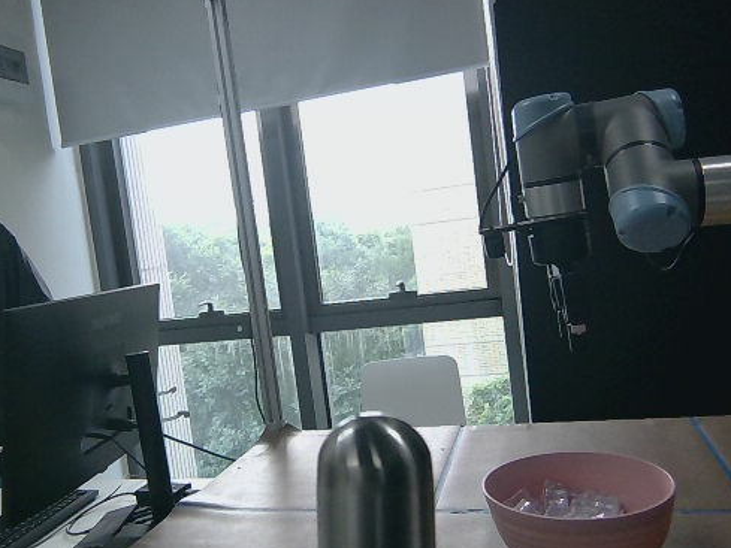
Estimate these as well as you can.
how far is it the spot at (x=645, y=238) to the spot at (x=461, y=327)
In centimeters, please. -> 204.4 centimeters
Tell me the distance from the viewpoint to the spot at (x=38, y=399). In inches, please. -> 39.5 inches
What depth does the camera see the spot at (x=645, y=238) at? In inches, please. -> 29.1 inches
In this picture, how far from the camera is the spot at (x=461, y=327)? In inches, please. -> 108.9 inches
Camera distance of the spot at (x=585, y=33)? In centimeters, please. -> 218.0 centimeters
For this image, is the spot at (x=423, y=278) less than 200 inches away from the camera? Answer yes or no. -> yes
